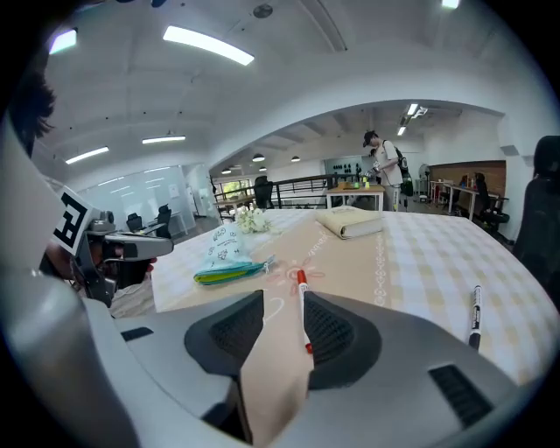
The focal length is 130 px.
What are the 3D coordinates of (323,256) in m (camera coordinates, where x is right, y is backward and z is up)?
(0.096, -0.303, -0.070)

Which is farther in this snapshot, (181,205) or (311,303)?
(181,205)

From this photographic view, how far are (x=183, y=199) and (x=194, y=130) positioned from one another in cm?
272.9

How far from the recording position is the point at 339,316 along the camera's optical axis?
0.065 m

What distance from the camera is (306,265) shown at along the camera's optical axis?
0.921 feet

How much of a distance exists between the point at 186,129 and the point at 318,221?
597.4 centimetres

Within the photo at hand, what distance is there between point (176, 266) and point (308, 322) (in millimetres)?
442

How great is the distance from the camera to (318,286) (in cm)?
21.7

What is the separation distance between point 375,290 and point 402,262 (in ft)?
0.362

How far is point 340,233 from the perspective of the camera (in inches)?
14.28

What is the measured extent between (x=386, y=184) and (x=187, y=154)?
5.892 m

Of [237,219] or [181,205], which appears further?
[181,205]

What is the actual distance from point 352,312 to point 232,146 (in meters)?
4.661

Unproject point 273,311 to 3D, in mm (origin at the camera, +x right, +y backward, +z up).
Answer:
(-14, -182, -128)

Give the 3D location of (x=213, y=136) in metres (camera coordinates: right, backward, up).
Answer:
(-2.524, -3.901, 3.304)

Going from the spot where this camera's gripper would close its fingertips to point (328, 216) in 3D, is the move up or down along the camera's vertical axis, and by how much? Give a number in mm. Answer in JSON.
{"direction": "up", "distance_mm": 92}

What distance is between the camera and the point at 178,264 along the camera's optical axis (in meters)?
0.357

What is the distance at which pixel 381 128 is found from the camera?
3.413 meters

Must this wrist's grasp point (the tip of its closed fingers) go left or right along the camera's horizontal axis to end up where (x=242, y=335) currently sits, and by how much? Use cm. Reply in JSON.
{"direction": "left", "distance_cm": 2.2}

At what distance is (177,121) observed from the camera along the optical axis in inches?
114.99

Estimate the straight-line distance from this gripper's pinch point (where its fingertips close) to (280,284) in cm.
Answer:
14.1

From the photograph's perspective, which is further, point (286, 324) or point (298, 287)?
point (298, 287)

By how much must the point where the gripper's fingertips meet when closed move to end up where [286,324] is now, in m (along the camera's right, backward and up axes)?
(0.012, -0.051, -0.080)

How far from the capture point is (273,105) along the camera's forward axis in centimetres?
245.8

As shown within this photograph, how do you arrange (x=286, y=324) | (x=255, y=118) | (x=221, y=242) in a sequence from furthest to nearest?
(x=255, y=118) > (x=221, y=242) > (x=286, y=324)

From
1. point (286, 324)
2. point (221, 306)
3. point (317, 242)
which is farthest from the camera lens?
point (317, 242)

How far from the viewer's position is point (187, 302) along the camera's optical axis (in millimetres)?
206
